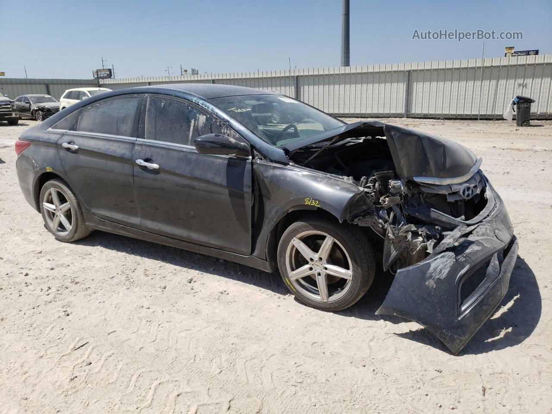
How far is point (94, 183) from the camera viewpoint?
4402 millimetres

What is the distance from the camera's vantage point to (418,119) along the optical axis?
68.3ft

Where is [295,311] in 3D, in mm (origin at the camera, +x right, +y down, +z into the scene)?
(153, 816, 3432)

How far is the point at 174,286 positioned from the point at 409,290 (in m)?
2.04

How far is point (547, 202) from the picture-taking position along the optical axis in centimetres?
591

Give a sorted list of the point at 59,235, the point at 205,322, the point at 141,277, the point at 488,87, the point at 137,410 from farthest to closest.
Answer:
the point at 488,87 → the point at 59,235 → the point at 141,277 → the point at 205,322 → the point at 137,410

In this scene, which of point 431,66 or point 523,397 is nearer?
point 523,397

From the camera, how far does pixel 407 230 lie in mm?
3082

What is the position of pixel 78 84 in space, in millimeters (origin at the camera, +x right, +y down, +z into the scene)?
(-16142, -10016, 35906)

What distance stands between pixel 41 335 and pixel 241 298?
149 centimetres

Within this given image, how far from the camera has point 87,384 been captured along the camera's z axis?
2.64m

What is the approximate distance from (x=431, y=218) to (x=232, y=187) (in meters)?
1.54

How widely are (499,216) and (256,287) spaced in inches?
81.7

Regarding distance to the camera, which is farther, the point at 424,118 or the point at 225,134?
the point at 424,118

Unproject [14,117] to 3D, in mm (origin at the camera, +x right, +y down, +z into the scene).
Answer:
(-12838, -4400, 21625)

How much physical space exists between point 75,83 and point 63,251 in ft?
117

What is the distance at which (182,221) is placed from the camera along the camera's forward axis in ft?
12.7

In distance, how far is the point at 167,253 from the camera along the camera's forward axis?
4656mm

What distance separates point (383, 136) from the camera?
378 centimetres

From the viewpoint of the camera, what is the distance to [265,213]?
345cm

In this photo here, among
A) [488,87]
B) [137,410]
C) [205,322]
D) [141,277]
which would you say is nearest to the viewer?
[137,410]

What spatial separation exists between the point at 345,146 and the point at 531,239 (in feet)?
7.54

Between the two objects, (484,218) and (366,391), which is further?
(484,218)
